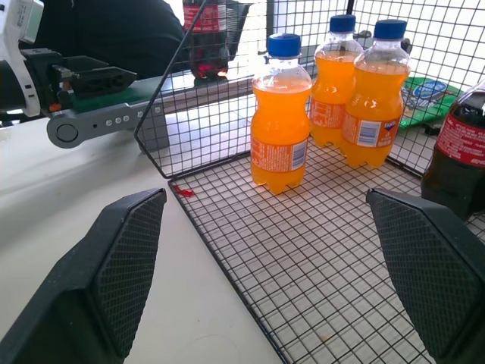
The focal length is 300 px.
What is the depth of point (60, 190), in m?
0.36
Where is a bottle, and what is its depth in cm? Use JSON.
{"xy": [282, 87], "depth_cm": 27.9}
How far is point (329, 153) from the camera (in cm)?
39.9
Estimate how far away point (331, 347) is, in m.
0.20
